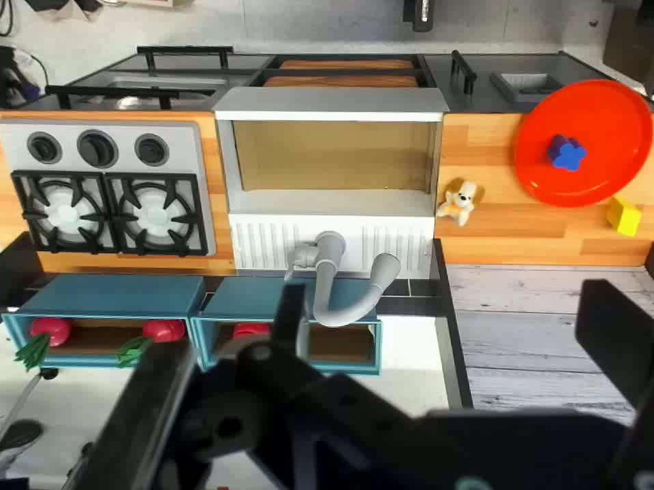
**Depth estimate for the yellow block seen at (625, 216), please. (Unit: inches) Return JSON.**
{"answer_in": 28.4}

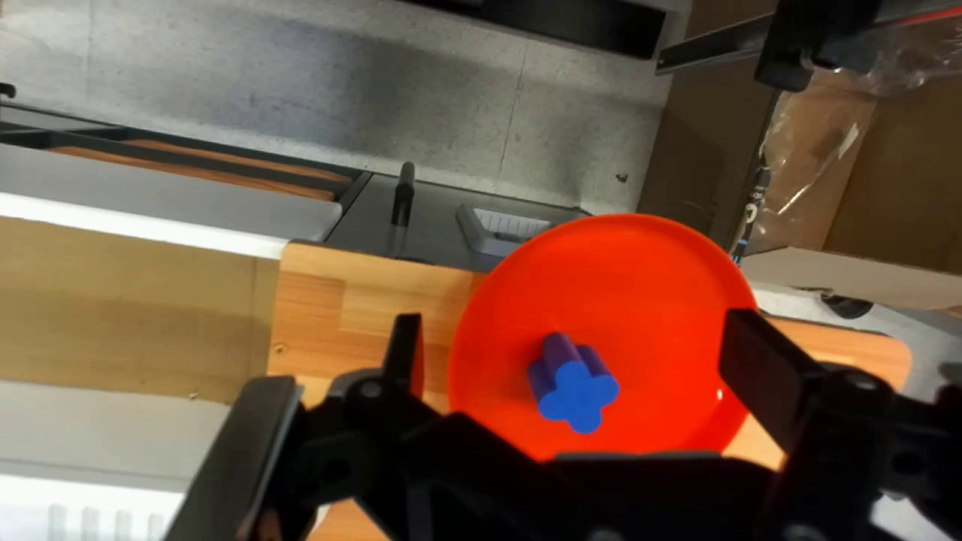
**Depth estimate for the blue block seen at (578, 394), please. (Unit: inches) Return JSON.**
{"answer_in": 11.4}

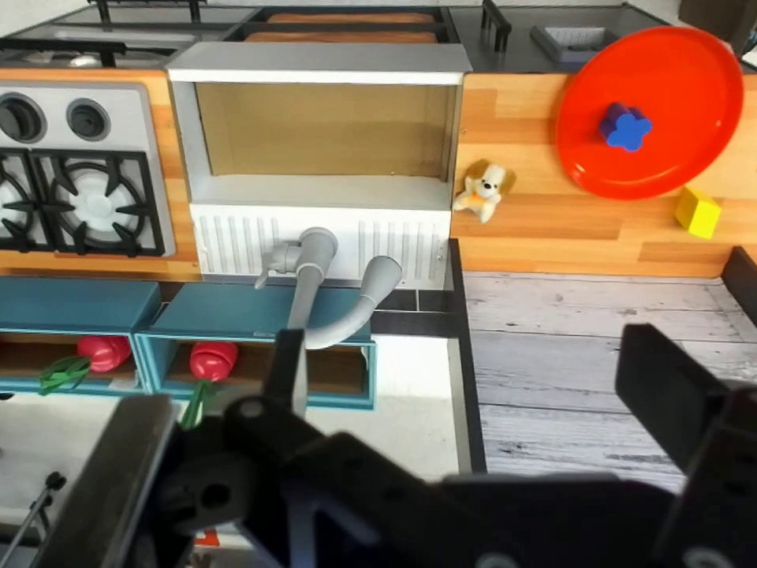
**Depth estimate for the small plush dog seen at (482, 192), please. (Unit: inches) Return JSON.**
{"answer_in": 26.4}

